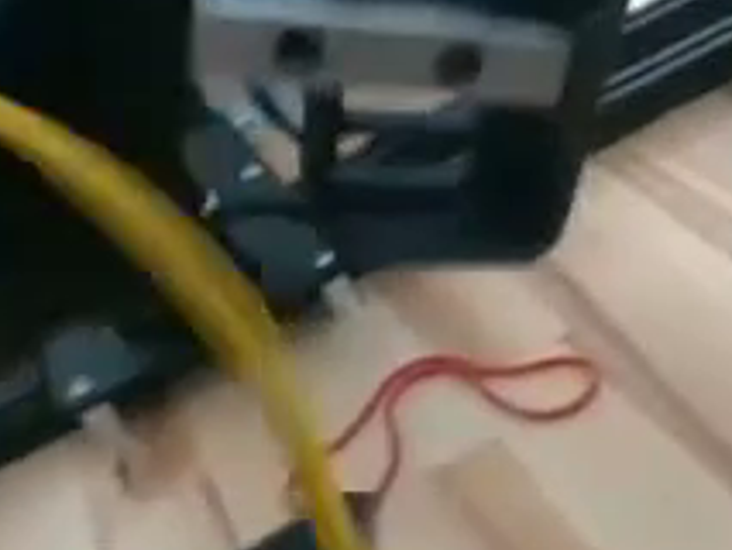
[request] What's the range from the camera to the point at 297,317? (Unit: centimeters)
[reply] The camera is 48.3cm from the point at 297,317.
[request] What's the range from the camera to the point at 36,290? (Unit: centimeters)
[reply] The camera is 11.7cm from the point at 36,290.
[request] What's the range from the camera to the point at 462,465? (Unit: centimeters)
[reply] The camera is 37.3cm from the point at 462,465.
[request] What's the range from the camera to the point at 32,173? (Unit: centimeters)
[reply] The camera is 11.3cm from the point at 32,173.
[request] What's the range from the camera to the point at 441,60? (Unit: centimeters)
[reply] The camera is 14.3cm from the point at 441,60.
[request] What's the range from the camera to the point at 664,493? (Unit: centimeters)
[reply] The camera is 32.9cm from the point at 664,493.
